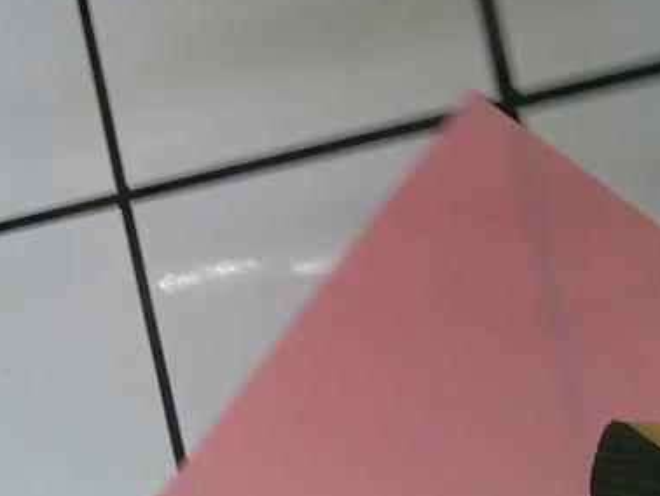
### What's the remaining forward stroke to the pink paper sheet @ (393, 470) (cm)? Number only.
4.8

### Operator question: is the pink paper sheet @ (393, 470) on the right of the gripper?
yep

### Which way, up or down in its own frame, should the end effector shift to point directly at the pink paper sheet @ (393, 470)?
down

